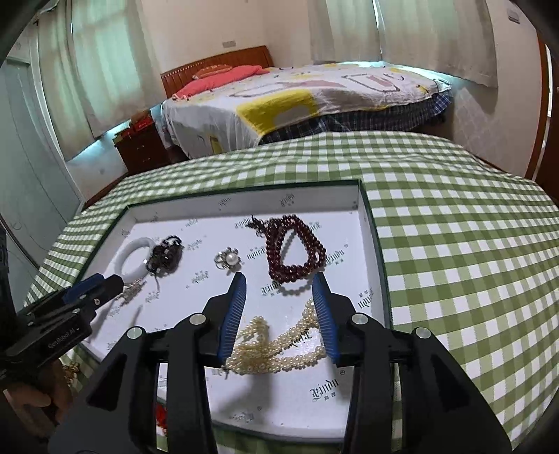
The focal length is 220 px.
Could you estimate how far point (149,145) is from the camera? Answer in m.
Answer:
1.702 metres
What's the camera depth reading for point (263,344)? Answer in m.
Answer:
0.132 metres
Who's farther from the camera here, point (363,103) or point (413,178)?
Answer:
Point (363,103)
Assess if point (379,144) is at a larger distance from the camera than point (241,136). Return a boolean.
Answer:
False
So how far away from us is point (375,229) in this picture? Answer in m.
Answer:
0.149 metres
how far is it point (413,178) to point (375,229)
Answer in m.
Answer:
0.146 metres
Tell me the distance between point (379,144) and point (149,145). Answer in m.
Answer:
2.073 metres
